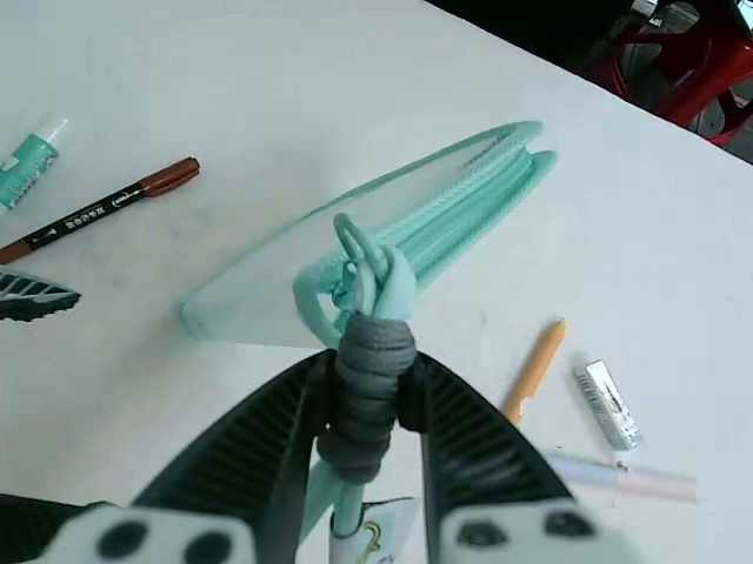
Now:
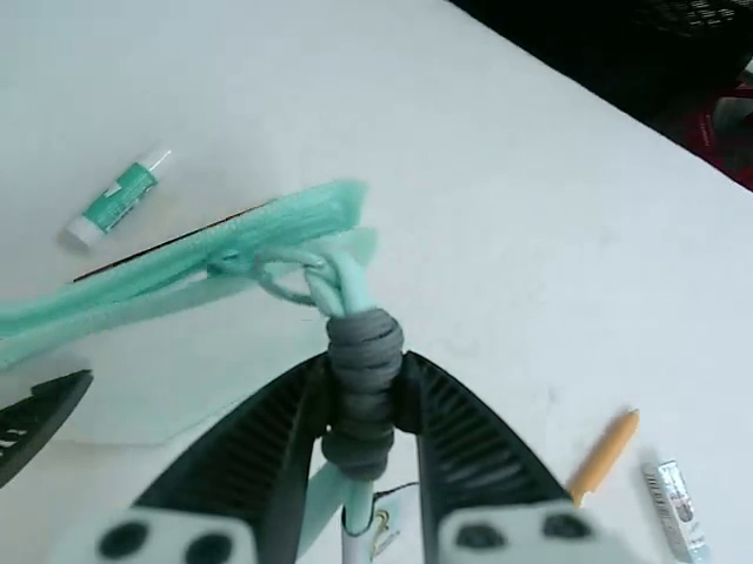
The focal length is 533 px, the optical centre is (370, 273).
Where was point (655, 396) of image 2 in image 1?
[578, 304]
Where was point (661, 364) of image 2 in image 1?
[581, 275]
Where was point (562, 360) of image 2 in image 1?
[489, 281]
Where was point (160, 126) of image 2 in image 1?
[54, 95]
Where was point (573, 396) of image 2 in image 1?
[503, 314]
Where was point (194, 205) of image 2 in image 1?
[101, 171]
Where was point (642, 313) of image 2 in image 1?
[558, 229]
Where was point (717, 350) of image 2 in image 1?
[630, 256]
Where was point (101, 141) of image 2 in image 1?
out of view
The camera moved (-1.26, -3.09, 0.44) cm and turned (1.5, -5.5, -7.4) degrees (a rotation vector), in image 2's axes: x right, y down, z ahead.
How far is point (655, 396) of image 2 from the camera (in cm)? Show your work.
In image 1: (578, 304)
Lens distortion: small
Without the rotation = (578, 304) rotated by (-1.5, 5.5, 7.4) degrees = (633, 351)
Parallax in y = 351 - 396 = -45 px
Pixels from centre = 351 - 273 = 78 px
Depth = (focal length * move down - pixels from centre * move ahead) / parallax = (533 * (-3.09) - 78 * 0.44) / (-45) = (-1646.97 - 34.32) / (-45) = -1681.29 / (-45) = 37.4 cm
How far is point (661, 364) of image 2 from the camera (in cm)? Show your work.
In image 1: (581, 275)
Lens distortion: small
Without the rotation = (581, 275) rotated by (-1.5, 5.5, 7.4) degrees = (640, 321)
Parallax in y = 321 - 364 = -43 px
Pixels from centre = 321 - 273 = 48 px
Depth = (focal length * move down - pixels from centre * move ahead) / parallax = (533 * (-3.09) - 48 * 0.44) / (-43) = (-1646.97 - 21.12) / (-43) = -1668.09 / (-43) = 38.8 cm
